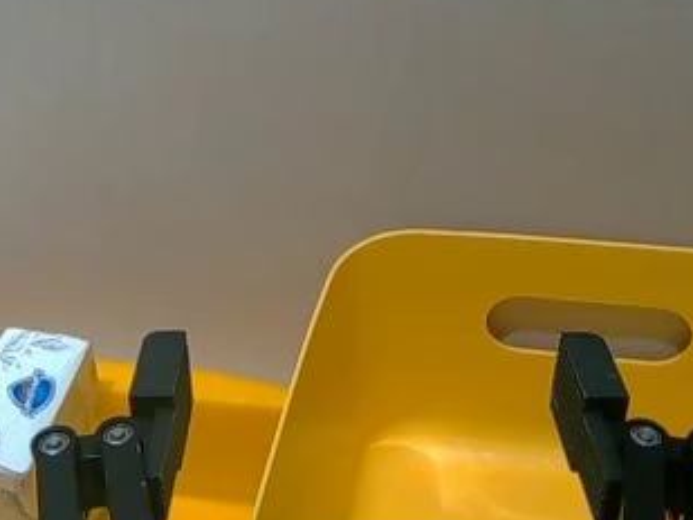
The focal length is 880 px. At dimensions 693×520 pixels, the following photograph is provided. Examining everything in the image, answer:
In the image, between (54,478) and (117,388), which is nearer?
(54,478)

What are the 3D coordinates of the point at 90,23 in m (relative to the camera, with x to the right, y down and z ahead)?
(-0.095, -0.088, 0.317)

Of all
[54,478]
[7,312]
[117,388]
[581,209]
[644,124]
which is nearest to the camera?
[54,478]

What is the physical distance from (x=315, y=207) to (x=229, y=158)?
40 mm

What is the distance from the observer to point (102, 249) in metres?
0.396

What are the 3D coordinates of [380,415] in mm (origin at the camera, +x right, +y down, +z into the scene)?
(15, 70, 406)

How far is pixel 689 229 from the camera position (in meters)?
0.331

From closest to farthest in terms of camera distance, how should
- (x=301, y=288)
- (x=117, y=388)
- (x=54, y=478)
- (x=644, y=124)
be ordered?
(x=54, y=478), (x=644, y=124), (x=117, y=388), (x=301, y=288)

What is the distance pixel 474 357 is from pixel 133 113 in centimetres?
17.5

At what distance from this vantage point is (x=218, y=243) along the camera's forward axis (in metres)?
0.379

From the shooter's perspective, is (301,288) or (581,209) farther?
(301,288)

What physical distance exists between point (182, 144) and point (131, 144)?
0.89 inches

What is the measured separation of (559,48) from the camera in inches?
11.42

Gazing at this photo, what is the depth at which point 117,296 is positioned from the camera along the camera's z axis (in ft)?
1.364

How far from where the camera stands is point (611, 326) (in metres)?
0.370

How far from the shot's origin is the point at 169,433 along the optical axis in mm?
152

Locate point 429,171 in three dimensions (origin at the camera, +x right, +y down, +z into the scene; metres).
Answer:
(0.031, -0.034, 0.334)

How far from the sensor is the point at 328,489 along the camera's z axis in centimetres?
35.7

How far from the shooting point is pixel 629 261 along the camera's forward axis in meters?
0.342

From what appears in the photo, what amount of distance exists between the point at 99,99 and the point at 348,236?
114mm

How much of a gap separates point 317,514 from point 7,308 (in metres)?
0.200

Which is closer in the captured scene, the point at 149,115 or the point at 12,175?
the point at 149,115

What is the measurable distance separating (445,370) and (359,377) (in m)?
0.038
